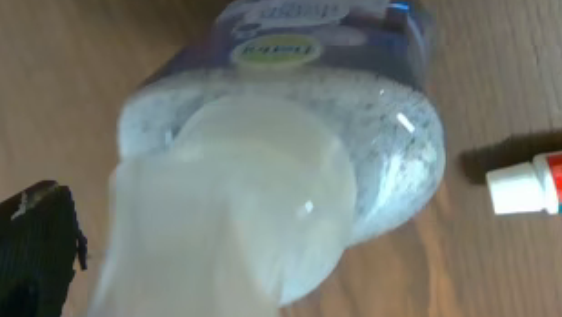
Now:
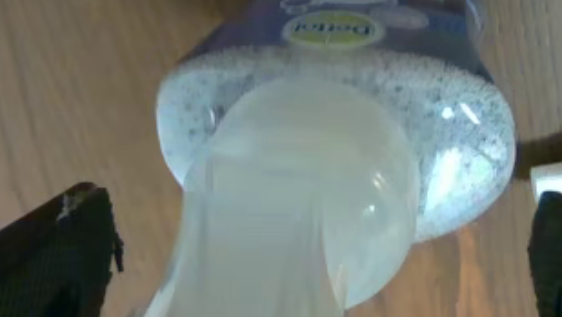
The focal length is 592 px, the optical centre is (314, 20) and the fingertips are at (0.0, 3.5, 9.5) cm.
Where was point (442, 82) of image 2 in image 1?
[373, 93]
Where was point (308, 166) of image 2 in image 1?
[247, 172]
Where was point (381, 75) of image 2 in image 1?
[316, 90]
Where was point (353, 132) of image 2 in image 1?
[292, 143]
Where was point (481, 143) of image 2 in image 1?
[411, 146]
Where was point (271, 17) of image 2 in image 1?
[223, 42]
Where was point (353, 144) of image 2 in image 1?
[291, 154]
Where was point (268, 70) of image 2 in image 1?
[215, 90]
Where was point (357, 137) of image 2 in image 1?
[295, 148]
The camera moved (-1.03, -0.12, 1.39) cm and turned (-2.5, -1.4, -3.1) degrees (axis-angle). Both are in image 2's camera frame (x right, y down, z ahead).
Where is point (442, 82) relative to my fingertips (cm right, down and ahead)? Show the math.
Match in image 1: (373, 93)
Lens distortion: small
Without the rotation = (373, 93) rotated by (2.5, 1.4, 3.1) degrees = (384, 71)
Parallax in x = 384 − 442 = -58 px
Pixels from centre = 384 − 314 = 70 px
Depth = (focal length × move right − pixels from centre × move ahead) / parallax = (592 × (-1.03) − 70 × 1.39) / (-58) = (-609.76 − 97.3) / (-58) = -707.06 / (-58) = 12.2 cm
Right of the camera = (x − centre x) × depth / focal length = (442 − 314) × 12.2 / 592 = 2.6 cm
Down from the camera = (y − centre y) × depth / focal length = (82 − 20) × 12.2 / 592 = 1.3 cm
From the fingertips = (right, down, depth) − fingertips = (2.6, 1.3, 12.2) − (0.0, 3.5, 9.5) = (2.6, -2.2, 2.7) cm
Would the fingertips close on that exact spot? no
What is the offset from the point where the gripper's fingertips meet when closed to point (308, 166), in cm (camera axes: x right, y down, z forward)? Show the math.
Match in image 1: (247, 172)
Lens distortion: small
Without the rotation = (247, 172) rotated by (2.5, 1.4, 3.1) degrees = (255, 141)
Parallax in x = 255 − 308 = -53 px
Pixels from centre = 255 − 314 = -59 px
Depth = (focal length × move right − pixels from centre × move ahead) / parallax = (592 × (-1.03) − (-59) × 1.39) / (-53) = (-609.76 − (-82.01)) / (-53) = -527.75 / (-53) = 10.0 cm
Right of the camera = (x − centre x) × depth / focal length = (308 − 314) × 10.0 / 592 = -0.1 cm
Down from the camera = (y − centre y) × depth / focal length = (166 − 20) × 10.0 / 592 = 2.5 cm
From the fingertips = (right, down, depth) − fingertips = (-0.1, 2.5, 10.0) − (0.0, 3.5, 9.5) = (-0.1, -1.0, 0.5) cm
Would the fingertips close on that exact spot? maybe
